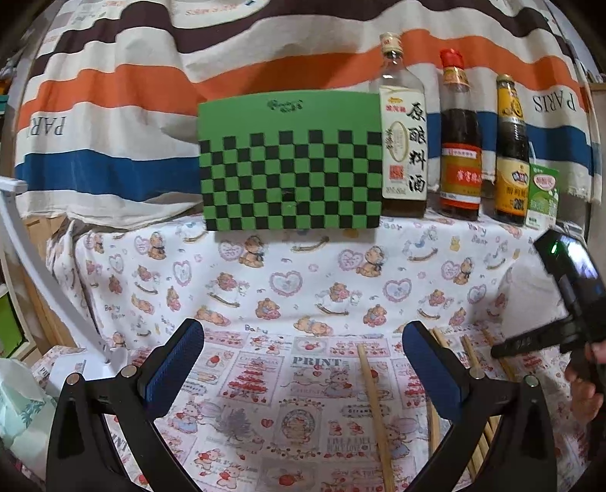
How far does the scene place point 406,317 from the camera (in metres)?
0.27

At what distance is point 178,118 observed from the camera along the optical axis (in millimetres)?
242

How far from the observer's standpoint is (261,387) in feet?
0.66

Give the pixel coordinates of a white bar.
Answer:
[53, 287]

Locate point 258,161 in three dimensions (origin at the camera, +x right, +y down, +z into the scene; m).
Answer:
(-0.041, -0.078, 0.203)

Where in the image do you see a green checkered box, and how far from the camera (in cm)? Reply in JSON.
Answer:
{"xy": [290, 166], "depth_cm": 20.3}

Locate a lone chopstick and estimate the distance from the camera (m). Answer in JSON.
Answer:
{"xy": [372, 402], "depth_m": 0.176}

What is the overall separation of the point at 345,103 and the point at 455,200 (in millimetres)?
194

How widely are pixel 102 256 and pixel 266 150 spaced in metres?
0.30

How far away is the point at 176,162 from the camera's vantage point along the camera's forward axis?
0.27 meters

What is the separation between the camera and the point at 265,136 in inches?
7.67

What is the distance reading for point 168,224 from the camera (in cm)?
26.7

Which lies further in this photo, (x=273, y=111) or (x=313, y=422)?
(x=273, y=111)

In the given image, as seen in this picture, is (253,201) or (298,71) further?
(298,71)

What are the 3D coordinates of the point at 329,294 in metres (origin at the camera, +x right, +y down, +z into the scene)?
(0.030, 0.056, 0.267)

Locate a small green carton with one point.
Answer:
(543, 196)

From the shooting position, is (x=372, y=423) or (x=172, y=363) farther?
(x=372, y=423)

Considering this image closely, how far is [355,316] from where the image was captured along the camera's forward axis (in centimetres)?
27.5

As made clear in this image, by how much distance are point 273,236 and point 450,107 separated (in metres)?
0.30

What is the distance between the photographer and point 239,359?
23.9 cm

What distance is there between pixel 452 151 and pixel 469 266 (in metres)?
0.15
